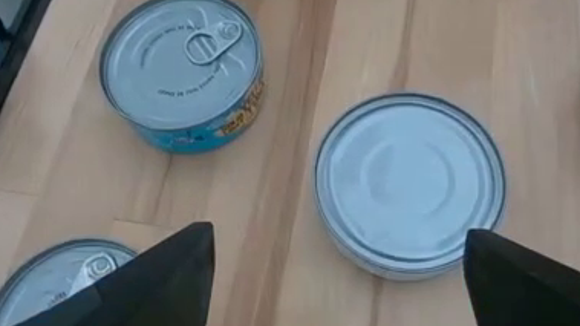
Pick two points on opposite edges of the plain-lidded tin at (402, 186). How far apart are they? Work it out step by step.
Physical size ~ 8.8 cm
Opposite edges: (340, 249), (472, 117)
Apparent size = sqrt((472 - 340)**2 + (249 - 117)**2) = 187 px
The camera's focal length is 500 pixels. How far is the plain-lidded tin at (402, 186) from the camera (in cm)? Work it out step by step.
Depth = focal length * physical size / apparent size = 500 * 8.8 / 187 = 23.5 cm
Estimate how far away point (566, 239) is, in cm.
23.9
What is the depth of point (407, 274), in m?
0.214
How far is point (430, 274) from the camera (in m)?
0.216
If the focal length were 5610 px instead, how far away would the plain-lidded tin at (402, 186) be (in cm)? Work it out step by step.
Depth = focal length * physical size / apparent size = 5610 * 8.8 / 187 = 264.0 cm
